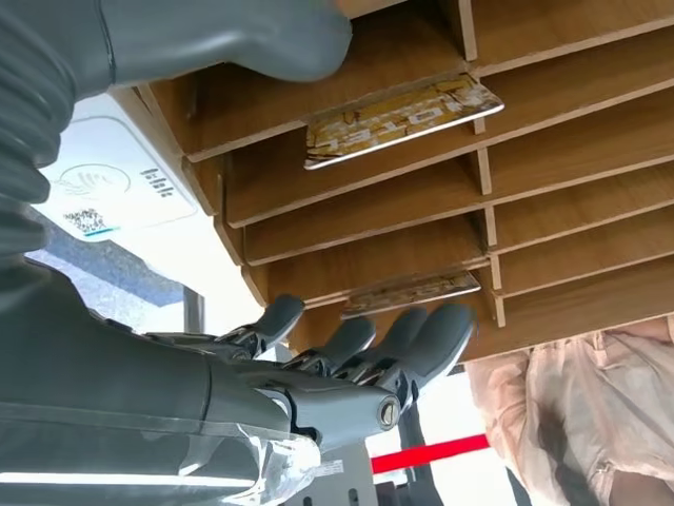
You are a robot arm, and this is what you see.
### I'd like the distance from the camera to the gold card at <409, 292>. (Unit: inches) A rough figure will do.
About 7 inches.

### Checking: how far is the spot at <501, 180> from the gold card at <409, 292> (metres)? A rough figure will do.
Around 0.06 metres, point to point.

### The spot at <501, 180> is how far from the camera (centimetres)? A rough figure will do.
It's about 17 centimetres away.

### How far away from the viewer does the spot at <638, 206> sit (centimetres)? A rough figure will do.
Its depth is about 17 centimetres.

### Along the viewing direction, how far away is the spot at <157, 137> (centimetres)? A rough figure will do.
22 centimetres.

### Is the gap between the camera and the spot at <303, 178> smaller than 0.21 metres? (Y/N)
Y

